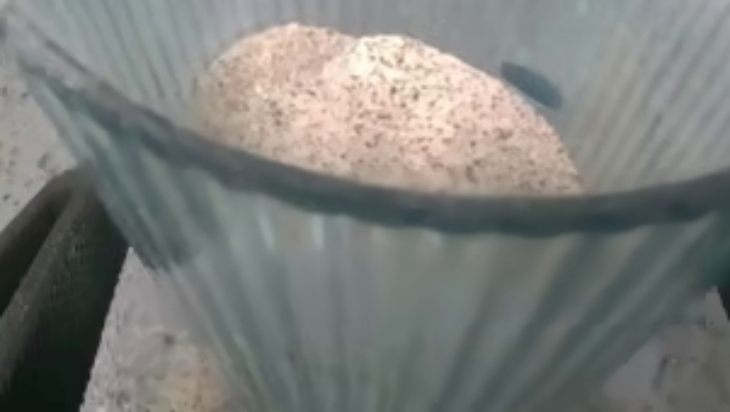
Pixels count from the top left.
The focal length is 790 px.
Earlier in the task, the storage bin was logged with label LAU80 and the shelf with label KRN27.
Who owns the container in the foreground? I can't tell from the photo.
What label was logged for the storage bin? The storage bin was logged with label LAU80.
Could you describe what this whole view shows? A clear, ribbed container with a bluish-green tint fills most of the view, seen close up. Beyond its near rim is a pale, rounded shape covered in dark speckles. Dark shapes sit at the edges, and a light, mottled surface is visible below.
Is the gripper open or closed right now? It looks open.
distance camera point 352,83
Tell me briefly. Point 352,83 has a depth from the camera of 143 millimetres.
